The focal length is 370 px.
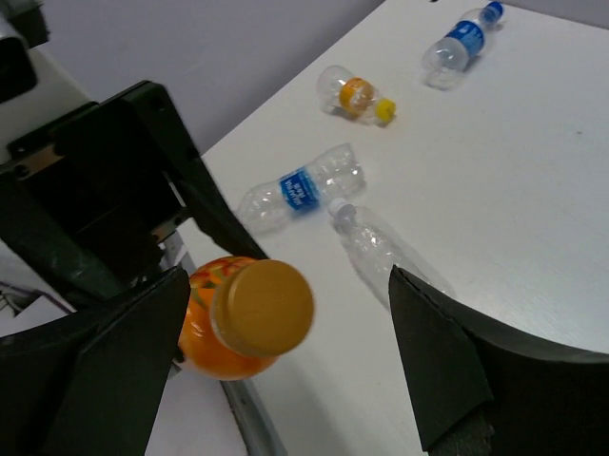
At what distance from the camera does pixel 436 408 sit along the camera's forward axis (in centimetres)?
9.7

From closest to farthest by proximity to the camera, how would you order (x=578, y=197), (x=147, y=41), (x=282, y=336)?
(x=282, y=336) < (x=578, y=197) < (x=147, y=41)

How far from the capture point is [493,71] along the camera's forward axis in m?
0.574

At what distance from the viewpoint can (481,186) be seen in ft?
1.609

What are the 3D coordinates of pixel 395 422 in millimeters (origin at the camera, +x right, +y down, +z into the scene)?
(98, 204, 400)

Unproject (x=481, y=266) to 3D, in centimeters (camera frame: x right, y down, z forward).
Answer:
(21.0, 3.9, 44.2)

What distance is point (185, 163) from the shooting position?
0.208m

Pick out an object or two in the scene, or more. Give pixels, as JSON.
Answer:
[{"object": "plain clear bottle", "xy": [381, 252]}]

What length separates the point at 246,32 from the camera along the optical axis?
2.364ft

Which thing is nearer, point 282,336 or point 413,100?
point 282,336

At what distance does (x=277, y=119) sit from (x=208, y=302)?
24.49 inches

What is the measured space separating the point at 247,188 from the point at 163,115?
0.482 m

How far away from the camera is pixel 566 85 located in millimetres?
510

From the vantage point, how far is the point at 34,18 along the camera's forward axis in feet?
0.506

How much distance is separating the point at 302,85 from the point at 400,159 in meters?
0.308

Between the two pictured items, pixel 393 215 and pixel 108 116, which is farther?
pixel 393 215

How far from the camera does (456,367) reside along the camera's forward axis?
0.085 meters

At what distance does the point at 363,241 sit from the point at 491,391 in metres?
0.458
